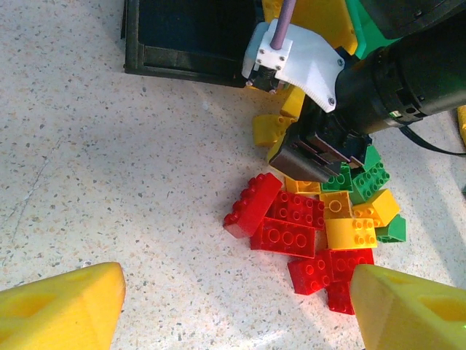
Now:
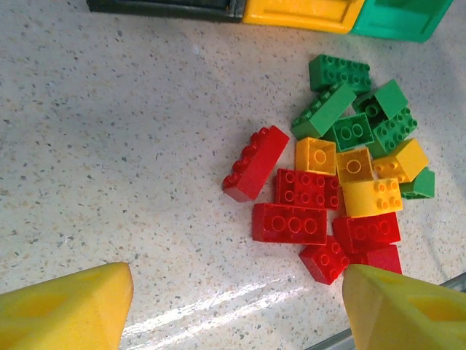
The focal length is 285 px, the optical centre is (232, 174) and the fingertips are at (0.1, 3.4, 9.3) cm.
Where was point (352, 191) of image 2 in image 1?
[334, 226]
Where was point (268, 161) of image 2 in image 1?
[263, 202]
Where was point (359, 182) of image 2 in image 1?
[339, 219]
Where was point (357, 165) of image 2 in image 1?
[338, 205]
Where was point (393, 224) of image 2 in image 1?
[370, 261]
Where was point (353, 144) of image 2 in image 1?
[335, 188]
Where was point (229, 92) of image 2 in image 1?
[232, 142]
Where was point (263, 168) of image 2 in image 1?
[259, 208]
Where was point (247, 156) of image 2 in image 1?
[246, 197]
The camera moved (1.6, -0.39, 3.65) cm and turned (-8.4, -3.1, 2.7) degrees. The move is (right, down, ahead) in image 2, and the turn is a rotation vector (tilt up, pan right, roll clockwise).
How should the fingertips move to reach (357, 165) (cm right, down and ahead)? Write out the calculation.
Same point in image 1: (338, 205)
Lens distortion: small
Corrected for the turn = (338, 205) rotated by (8.4, 3.1, -2.7) degrees = (356, 158)
Shift in y = 158 - 165 = -7 px, too small to triangulate
Estimated depth ≈ 28.0 cm
Right of the camera = (x - centre x) × depth / focal length = (357 - 232) × 28.0 / 285 = 12.3 cm
Down from the camera = (y - centre y) × depth / focal length = (165 - 174) × 28.0 / 285 = -0.9 cm
Offset = (right, down, depth) - fingertips = (12.3, -0.9, 28.0) - (0.1, 3.4, 9.3) = (12.2, -4.3, 18.7) cm
Would the fingertips close on that exact spot? no
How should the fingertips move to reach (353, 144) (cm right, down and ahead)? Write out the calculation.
Same point in image 1: (335, 188)
Lens distortion: small
Corrected for the turn = (335, 188) rotated by (8.4, 3.1, -2.7) degrees = (353, 141)
Shift in y = 141 - 144 = -3 px, too small to triangulate
Estimated depth ≈ 28.5 cm
Right of the camera = (x - centre x) × depth / focal length = (353 - 232) × 28.5 / 285 = 12.1 cm
Down from the camera = (y - centre y) × depth / focal length = (144 - 174) × 28.5 / 285 = -3.0 cm
Offset = (right, down, depth) - fingertips = (12.1, -3.0, 28.5) - (0.1, 3.4, 9.3) = (12.0, -6.4, 19.2) cm
Would the fingertips close on that exact spot? no
